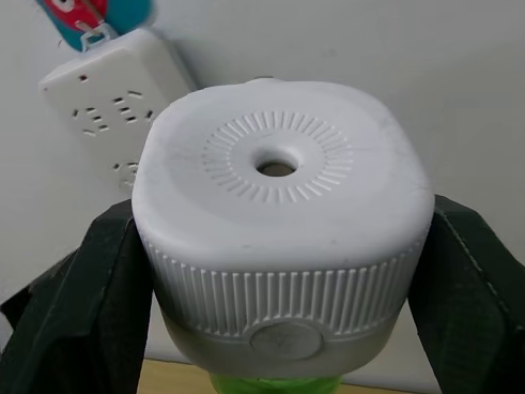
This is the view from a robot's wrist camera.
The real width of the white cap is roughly 49mm.
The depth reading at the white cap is 66mm.
